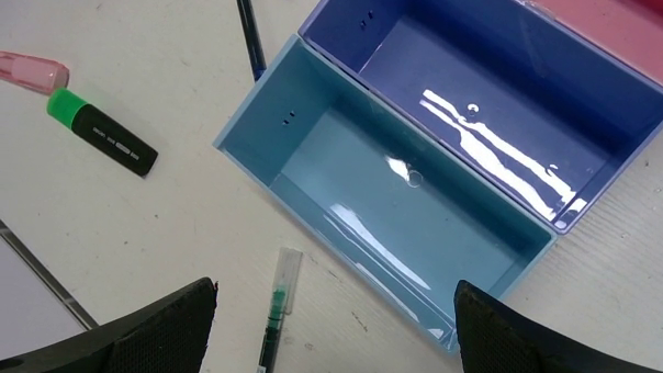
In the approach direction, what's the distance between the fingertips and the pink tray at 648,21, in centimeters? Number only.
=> 17.0
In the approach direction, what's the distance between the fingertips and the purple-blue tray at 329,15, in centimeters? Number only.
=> 15.5
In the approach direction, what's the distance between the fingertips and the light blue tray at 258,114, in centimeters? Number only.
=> 12.5
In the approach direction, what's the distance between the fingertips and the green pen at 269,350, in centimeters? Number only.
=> 4.6
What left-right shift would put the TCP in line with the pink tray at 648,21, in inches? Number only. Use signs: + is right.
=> 6.9
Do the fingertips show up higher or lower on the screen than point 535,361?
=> higher
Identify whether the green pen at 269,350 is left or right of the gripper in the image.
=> left
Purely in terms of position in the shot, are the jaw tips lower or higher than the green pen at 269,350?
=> higher
